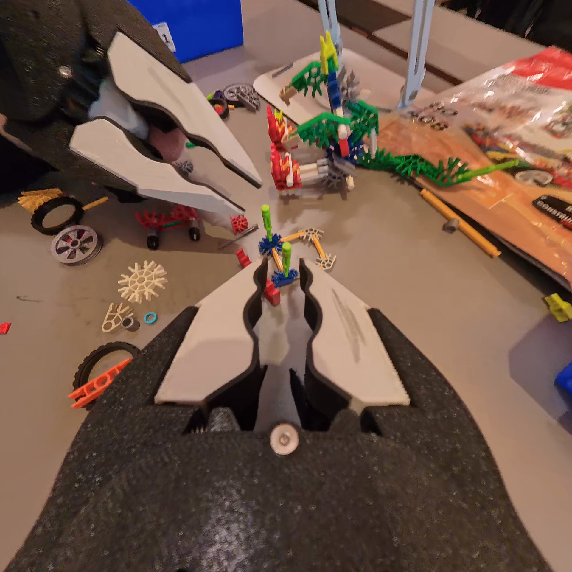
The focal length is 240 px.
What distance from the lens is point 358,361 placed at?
7.4cm

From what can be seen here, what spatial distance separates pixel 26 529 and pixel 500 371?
0.30 m

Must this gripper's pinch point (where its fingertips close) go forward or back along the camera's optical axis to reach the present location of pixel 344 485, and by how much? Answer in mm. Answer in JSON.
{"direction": "back", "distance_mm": 108}

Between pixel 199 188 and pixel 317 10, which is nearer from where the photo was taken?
pixel 199 188

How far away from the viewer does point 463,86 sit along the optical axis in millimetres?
303

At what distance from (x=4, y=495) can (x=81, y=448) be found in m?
0.17

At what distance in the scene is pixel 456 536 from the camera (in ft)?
0.13

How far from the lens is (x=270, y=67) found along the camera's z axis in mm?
354

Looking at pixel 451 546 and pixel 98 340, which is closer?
pixel 451 546

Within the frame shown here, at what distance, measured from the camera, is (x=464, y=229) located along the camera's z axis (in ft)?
0.69

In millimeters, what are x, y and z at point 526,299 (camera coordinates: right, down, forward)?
(184, 10, 183)

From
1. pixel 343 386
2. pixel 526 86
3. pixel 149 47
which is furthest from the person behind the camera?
pixel 526 86

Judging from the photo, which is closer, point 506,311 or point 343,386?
point 343,386

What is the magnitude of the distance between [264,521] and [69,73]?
0.20m

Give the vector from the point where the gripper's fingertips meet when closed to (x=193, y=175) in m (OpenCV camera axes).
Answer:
(-0.101, -0.104, 0.106)

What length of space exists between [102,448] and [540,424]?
224 millimetres

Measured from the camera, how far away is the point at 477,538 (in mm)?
39

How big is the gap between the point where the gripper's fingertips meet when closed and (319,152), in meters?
0.18

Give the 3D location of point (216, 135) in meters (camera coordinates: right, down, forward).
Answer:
(-0.041, -0.089, 0.142)

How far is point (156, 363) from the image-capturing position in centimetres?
7.2

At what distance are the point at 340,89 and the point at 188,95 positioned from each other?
113 mm

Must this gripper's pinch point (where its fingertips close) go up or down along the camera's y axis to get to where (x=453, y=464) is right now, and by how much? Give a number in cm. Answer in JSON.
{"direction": "down", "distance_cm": 5.3}

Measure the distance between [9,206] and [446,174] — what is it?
1.411ft

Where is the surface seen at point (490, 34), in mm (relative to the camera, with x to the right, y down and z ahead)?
(319, -391, 373)

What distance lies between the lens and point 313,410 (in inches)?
6.13

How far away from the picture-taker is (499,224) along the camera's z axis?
194 mm

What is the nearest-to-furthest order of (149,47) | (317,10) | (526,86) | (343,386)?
(343,386), (149,47), (526,86), (317,10)
